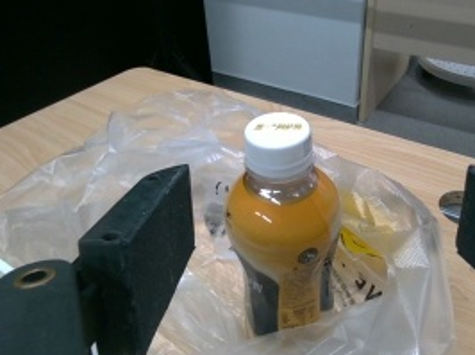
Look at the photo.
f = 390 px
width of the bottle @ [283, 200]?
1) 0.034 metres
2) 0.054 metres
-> 2
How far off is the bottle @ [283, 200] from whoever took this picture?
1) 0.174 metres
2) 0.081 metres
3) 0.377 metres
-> 1
